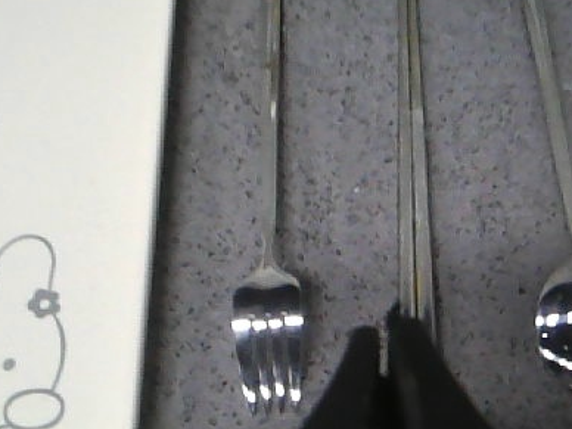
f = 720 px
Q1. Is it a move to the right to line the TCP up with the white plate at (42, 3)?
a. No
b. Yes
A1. a. No

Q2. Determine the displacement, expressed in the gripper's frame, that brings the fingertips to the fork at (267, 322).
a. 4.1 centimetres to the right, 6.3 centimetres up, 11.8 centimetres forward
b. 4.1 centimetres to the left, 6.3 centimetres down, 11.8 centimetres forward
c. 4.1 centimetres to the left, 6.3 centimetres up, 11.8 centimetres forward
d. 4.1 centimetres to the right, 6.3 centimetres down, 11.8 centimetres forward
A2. b. 4.1 centimetres to the left, 6.3 centimetres down, 11.8 centimetres forward

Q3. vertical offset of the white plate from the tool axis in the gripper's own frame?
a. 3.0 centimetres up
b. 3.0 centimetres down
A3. a. 3.0 centimetres up

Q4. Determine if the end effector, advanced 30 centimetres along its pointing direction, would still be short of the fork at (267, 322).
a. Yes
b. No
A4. b. No

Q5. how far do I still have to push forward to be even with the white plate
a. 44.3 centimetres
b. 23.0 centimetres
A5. b. 23.0 centimetres

